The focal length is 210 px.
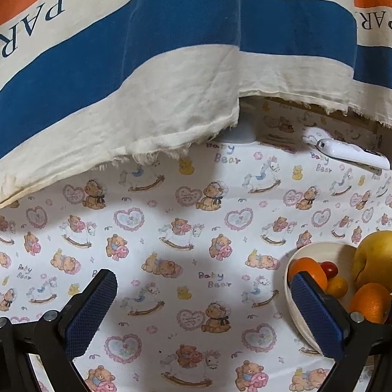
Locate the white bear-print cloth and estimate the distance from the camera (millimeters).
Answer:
[169, 229], 243 millimeters

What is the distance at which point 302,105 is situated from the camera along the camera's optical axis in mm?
329

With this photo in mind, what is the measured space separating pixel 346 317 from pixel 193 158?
186mm

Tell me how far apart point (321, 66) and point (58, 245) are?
1.154 ft

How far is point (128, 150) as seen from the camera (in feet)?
0.38

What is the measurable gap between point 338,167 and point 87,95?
291 mm

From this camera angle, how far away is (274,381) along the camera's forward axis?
0.12 meters

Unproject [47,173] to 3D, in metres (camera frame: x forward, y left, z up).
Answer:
(0.135, 0.119, 0.021)

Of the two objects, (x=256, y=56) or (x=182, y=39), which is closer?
(x=182, y=39)

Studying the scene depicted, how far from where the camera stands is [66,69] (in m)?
0.11

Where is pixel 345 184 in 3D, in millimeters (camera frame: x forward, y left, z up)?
(243, -214, 21)

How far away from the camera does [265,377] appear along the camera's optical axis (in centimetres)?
12.2

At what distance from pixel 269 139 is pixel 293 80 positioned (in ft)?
0.39

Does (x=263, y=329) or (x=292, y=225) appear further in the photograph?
(x=292, y=225)

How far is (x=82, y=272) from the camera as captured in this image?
0.22 m

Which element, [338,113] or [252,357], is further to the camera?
[338,113]

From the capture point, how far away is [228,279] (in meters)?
0.23

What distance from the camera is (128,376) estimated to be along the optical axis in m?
0.12
